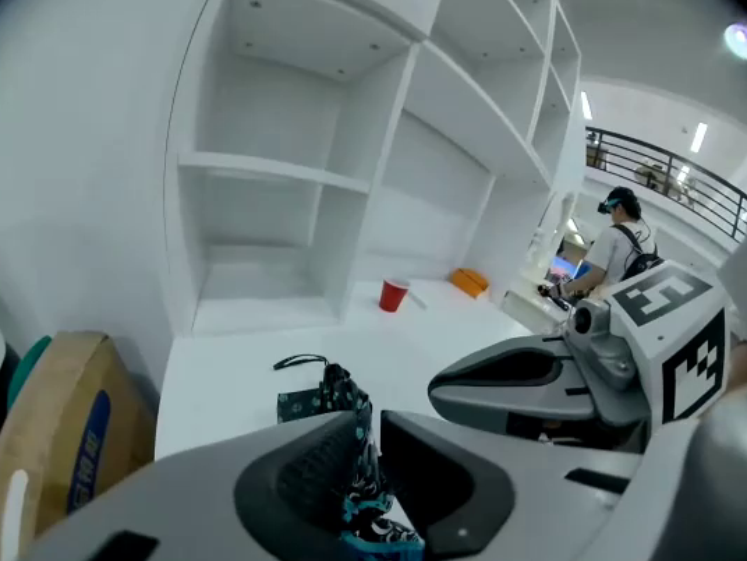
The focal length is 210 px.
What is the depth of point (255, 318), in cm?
36.6
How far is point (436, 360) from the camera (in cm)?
41.9
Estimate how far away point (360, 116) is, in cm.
30.0
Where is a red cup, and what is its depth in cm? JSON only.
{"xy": [392, 289], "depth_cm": 49.9}
